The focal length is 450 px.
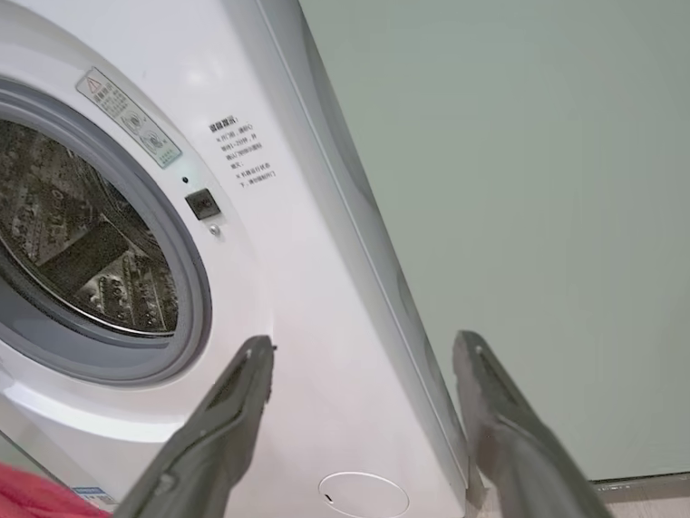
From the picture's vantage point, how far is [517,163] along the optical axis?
0.290 m

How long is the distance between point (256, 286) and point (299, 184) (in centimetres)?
11.9

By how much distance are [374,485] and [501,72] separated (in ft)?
1.520

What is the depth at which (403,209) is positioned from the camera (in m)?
0.322

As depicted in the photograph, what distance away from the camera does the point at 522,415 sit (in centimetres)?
7.7

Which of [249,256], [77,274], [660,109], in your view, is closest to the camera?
[660,109]

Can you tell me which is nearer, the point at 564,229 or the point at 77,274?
the point at 564,229

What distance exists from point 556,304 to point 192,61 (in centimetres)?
31.2

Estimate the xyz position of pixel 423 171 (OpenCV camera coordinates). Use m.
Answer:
(0.055, -0.059, 0.304)

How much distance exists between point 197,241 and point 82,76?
147mm

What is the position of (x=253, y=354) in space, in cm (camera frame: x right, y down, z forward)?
(-1.9, 2.0, 9.5)

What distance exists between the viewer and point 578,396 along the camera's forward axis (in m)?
0.389

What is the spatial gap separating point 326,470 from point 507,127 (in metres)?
0.428

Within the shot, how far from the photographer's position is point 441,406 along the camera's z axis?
0.458 metres

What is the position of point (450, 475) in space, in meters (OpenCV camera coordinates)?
(0.120, 0.247, 0.491)

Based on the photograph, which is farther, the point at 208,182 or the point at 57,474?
the point at 57,474

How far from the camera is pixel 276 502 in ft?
1.927

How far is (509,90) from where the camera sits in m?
0.267

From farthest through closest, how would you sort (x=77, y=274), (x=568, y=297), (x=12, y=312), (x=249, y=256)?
(x=77, y=274), (x=12, y=312), (x=249, y=256), (x=568, y=297)

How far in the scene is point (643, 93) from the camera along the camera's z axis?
25.5cm

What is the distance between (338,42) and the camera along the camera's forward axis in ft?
0.889

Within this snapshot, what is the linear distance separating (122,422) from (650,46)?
2.115ft

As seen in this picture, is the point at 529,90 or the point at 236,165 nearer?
the point at 529,90
